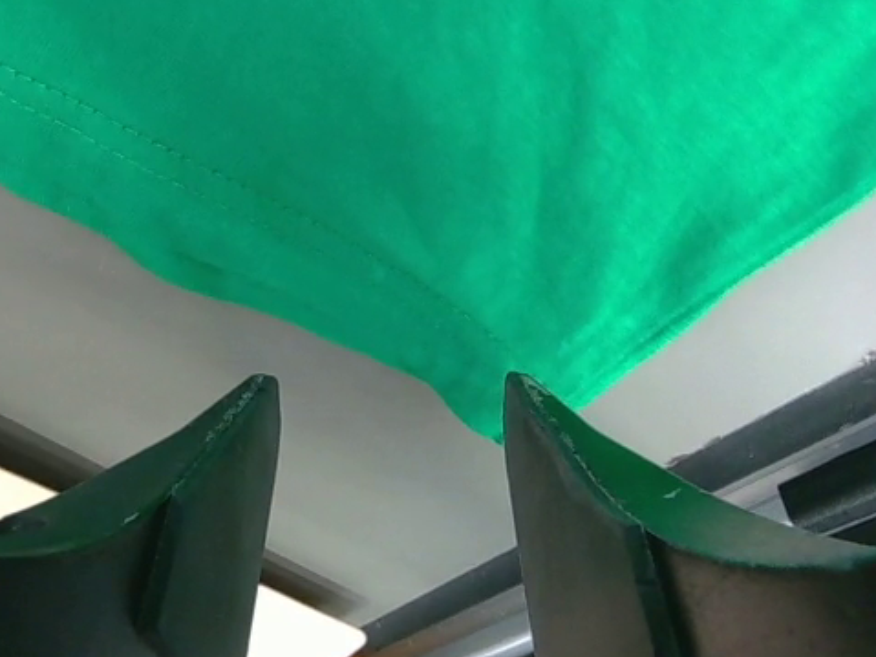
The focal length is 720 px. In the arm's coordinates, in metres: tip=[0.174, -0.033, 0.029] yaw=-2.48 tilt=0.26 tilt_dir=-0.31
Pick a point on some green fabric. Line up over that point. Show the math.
Green fabric: at (474, 118)
Spot straight below the gripper: (401, 337)
Error right in the image: about 0.013 m
Error up in the image: about 0.054 m
Image right, in the arm's axes = (cos(yaw), sin(yaw)) = (cos(-2.48), sin(-2.48)) = (-0.789, -0.614)
Image up, in the arm's axes = (-sin(yaw), cos(yaw)) = (0.614, -0.789)
Move = error right * image right + error up * image up = 0.013 * (-0.789, -0.614) + 0.054 * (0.614, -0.789) = (0.023, -0.051) m
Goal = tip + move = (0.174, -0.033) + (0.023, -0.051) = (0.197, -0.084) m
Distance to move = sqrt(0.023^2 + (-0.051)^2) = 0.056 m
Already lined up (within 0.02 m)? 0.056 >= 0.02, so no
